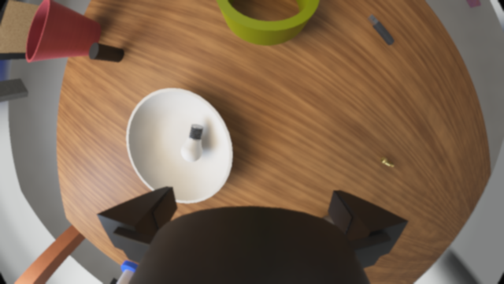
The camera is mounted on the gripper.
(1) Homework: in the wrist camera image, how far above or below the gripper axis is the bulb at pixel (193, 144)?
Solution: That's 1.3 centimeters up, gripper frame.
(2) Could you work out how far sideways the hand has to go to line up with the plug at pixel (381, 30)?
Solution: Best guess: 15.7 centimeters right.
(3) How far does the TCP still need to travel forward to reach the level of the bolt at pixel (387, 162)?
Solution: Around 9.0 centimeters forward.
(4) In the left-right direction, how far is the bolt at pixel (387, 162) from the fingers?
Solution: My estimate is 18.5 centimeters right.
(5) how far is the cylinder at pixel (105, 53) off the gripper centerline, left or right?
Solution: Roughly 17.3 centimeters left for the cylinder at pixel (105, 53).
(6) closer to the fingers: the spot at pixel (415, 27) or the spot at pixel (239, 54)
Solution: Looks like the spot at pixel (239, 54).
